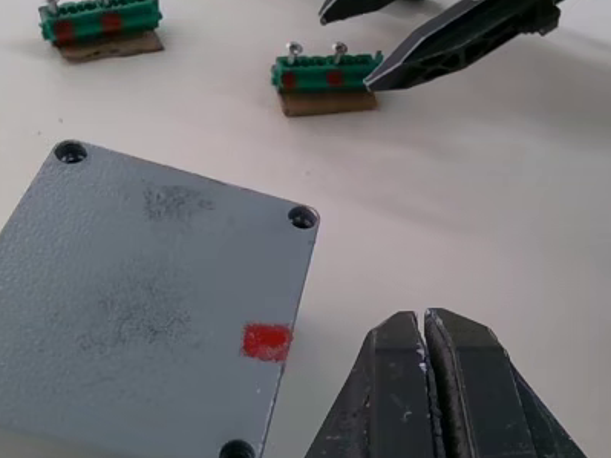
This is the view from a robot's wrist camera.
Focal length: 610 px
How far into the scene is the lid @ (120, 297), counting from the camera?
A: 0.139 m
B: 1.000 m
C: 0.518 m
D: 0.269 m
A
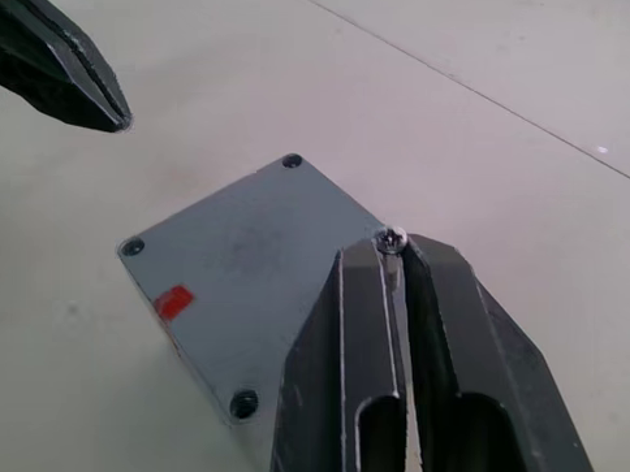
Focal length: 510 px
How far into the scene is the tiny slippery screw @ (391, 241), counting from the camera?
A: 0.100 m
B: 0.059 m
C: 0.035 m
A
